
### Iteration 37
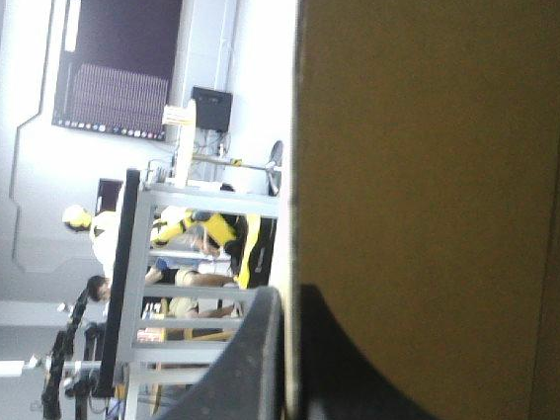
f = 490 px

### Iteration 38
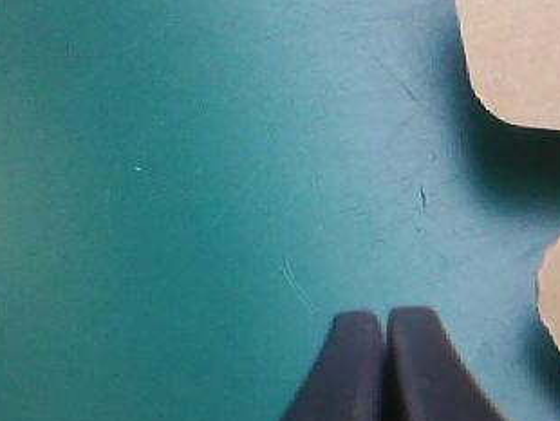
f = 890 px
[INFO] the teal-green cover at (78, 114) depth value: 0.35 meters.
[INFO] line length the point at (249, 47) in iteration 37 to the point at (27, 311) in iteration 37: 3.48 meters.
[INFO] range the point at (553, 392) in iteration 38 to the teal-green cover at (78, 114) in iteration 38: 0.20 meters.
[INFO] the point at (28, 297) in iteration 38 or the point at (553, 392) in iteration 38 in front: The point at (553, 392) in iteration 38.
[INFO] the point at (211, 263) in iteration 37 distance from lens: 3.54 meters.
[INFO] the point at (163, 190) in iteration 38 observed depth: 0.33 meters.
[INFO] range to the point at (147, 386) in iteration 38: 0.31 meters.
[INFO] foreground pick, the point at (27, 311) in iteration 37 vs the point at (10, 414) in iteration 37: The point at (10, 414) in iteration 37.
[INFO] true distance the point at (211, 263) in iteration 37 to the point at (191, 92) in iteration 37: 2.33 meters.
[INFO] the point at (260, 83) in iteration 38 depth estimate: 0.34 meters.
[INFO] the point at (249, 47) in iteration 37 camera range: 5.08 meters.
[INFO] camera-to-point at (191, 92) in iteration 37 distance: 5.14 meters.
